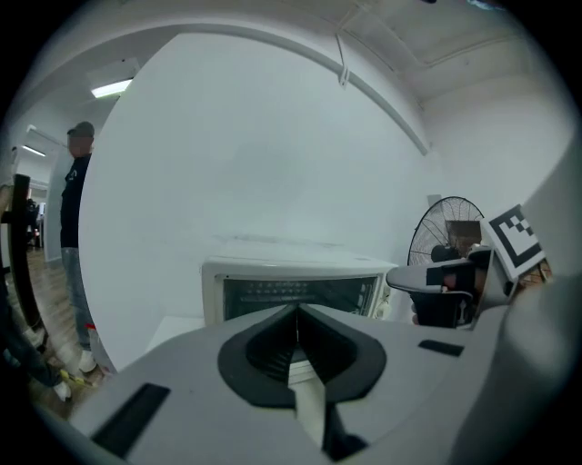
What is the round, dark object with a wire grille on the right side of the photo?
It appears to be a large fan.

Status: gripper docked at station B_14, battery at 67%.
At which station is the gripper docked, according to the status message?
Station B_14

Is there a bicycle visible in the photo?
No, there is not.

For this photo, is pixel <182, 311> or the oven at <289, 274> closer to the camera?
the oven at <289, 274>

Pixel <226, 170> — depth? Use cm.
38.3 centimetres

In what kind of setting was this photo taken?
The photo was taken indoors, in a room with white walls.

